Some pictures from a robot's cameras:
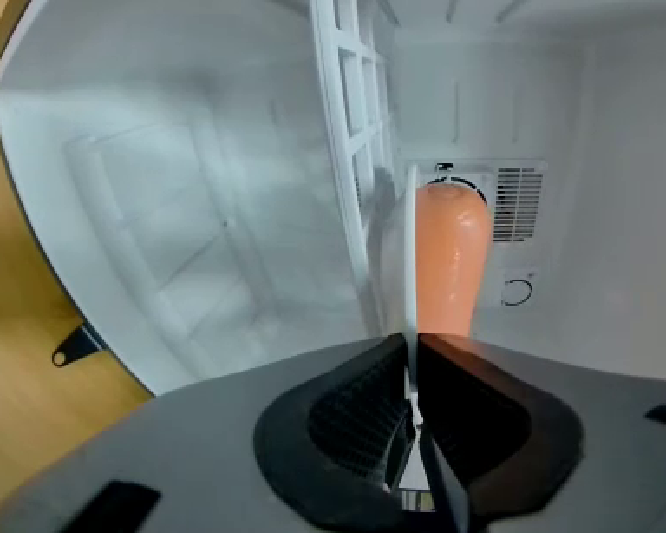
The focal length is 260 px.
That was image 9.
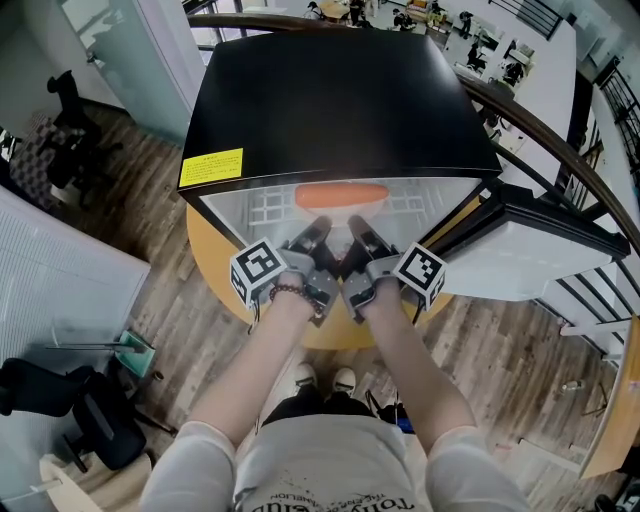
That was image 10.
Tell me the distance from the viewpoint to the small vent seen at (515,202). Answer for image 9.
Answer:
218 millimetres
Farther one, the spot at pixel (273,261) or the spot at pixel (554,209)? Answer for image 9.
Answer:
the spot at pixel (273,261)
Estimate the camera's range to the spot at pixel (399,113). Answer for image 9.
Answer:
205 millimetres
